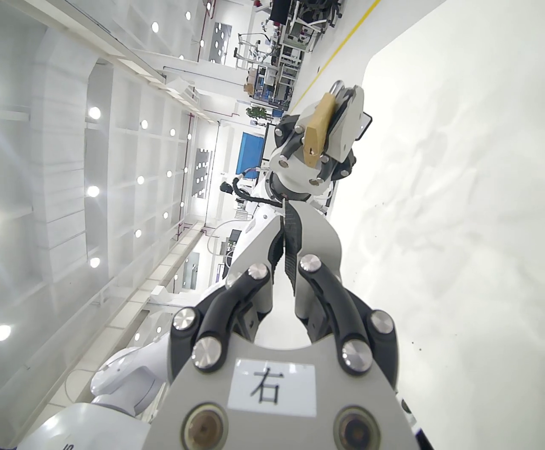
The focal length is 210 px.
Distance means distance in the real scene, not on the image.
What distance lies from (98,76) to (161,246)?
4.671 metres

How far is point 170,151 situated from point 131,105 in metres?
1.774

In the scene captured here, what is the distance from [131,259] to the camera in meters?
5.384

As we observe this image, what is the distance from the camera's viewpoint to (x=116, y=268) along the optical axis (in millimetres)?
4874

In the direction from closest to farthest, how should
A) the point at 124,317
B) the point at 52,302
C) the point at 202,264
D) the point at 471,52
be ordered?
the point at 471,52, the point at 52,302, the point at 124,317, the point at 202,264

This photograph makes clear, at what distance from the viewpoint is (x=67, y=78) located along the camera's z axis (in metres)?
2.968

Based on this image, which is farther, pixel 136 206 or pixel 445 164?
pixel 136 206

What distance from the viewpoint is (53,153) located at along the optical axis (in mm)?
2985

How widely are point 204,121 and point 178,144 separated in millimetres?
1186

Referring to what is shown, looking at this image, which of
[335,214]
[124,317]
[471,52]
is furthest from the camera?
[124,317]

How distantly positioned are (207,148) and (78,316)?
561.7 cm

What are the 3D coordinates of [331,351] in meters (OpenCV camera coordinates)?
(0.021, 0.047, 0.067)

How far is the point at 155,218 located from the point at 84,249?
221.2 centimetres

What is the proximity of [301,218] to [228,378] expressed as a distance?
0.272ft

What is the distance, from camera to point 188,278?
6920 millimetres

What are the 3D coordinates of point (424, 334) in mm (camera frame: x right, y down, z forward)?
(207, 165, 261)

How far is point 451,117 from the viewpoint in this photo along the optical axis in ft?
0.882

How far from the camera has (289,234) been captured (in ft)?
0.419

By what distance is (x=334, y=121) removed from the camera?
0.602 feet

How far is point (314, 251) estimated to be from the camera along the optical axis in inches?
4.10

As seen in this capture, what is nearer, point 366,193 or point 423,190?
point 423,190

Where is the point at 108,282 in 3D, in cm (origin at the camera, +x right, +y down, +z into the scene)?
(-385.4, 164.9, 463.8)

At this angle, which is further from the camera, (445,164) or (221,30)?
(221,30)
